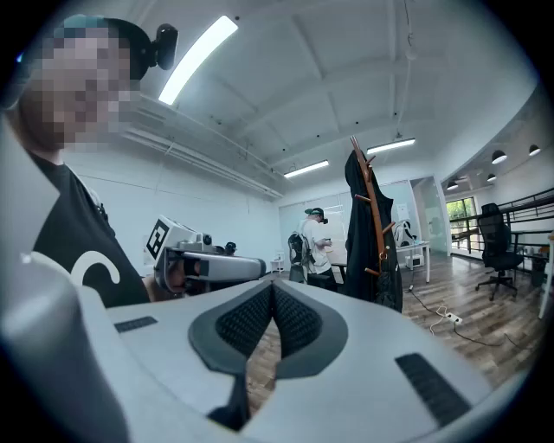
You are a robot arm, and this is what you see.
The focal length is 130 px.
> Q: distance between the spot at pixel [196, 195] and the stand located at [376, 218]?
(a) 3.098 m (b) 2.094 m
a
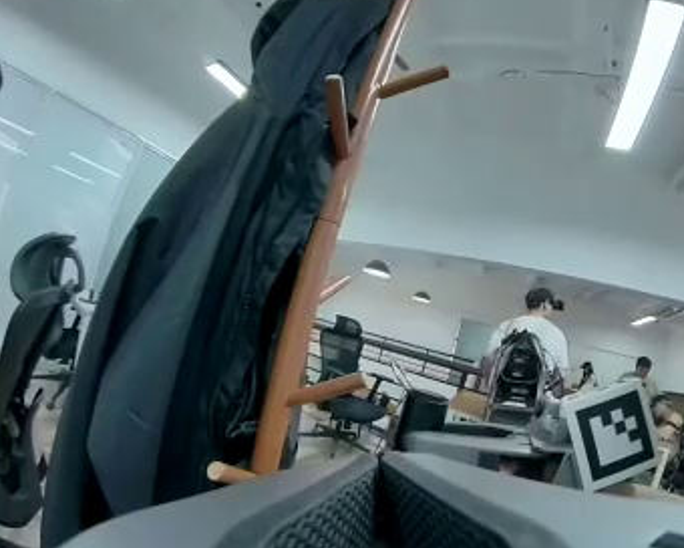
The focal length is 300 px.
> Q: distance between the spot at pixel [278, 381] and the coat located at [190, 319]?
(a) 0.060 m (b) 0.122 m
b
